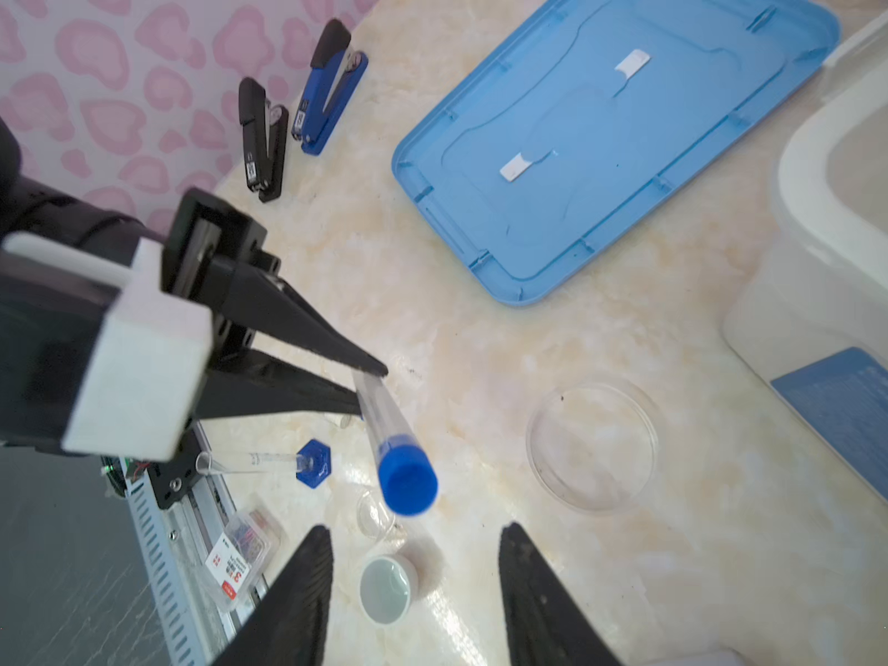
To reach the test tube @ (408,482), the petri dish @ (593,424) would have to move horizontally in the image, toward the left.
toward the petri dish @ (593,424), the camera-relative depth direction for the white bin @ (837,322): farther
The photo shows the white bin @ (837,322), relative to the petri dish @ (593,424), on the right.
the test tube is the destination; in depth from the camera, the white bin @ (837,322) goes closer
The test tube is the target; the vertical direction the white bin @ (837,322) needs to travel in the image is down.
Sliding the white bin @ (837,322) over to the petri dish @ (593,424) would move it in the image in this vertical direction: down.
